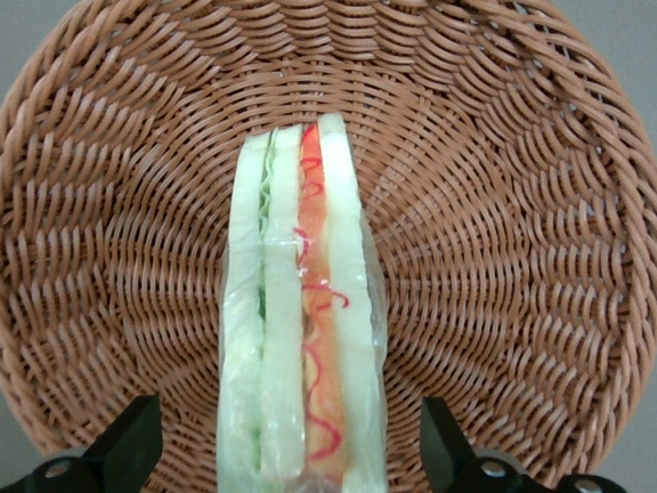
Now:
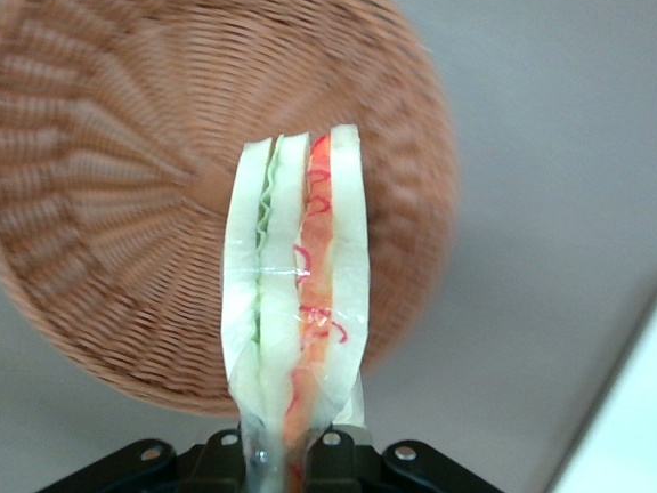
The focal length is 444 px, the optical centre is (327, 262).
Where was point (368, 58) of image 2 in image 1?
[557, 159]
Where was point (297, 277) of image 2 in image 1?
moved
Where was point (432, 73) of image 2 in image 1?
out of view
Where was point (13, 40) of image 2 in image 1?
[87, 70]
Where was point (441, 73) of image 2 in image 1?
hidden
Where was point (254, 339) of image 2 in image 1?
moved
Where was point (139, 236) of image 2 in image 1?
[195, 330]
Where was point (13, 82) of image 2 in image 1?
[72, 123]
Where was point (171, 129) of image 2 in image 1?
hidden
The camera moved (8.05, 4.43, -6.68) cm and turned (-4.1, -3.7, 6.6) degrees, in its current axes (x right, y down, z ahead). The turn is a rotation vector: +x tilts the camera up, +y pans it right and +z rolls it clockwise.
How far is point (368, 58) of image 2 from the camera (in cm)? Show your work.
Match in image 1: (557, 159)
Lens distortion: small
With the camera's turn undone = (557, 159) rotated by (4.1, 3.7, -6.6) degrees = (584, 91)
Disparity in x = 584 − 368 = 216 px
Pixels from centre = 584 − 327 = 257 px
Depth = (focal length × move right − pixels from centre × move ahead) / disparity = (444 × 8.05 − 257 × (-6.68)) / 216 = (3574.2 − (-1716.76)) / 216 = 5290.96 / 216 = 24.5 cm
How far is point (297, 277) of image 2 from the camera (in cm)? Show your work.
Match in image 1: it moved, so can't triangulate
Depth by eye ≈ 14.5 cm
